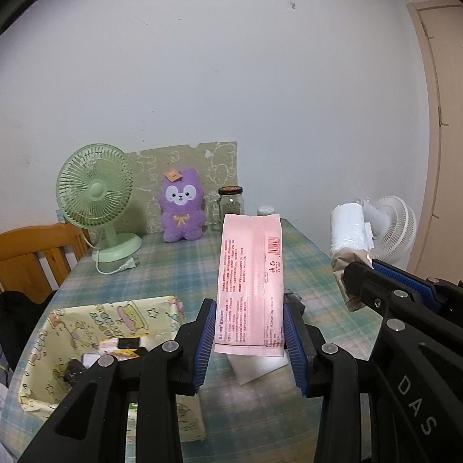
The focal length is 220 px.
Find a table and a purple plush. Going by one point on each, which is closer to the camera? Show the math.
Table: pixel (181, 270), depth: about 49.2 cm
Purple plush: pixel (181, 210), depth: about 60.5 cm
Comparison: 49.2 < 60.5
Closer to the camera: table
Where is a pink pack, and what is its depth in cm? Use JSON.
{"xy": [251, 281], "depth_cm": 12.5}
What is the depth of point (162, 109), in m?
0.542
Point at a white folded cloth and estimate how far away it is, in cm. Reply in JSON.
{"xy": [258, 368], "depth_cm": 26.2}
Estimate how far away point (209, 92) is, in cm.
55.5
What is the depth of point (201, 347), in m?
0.081
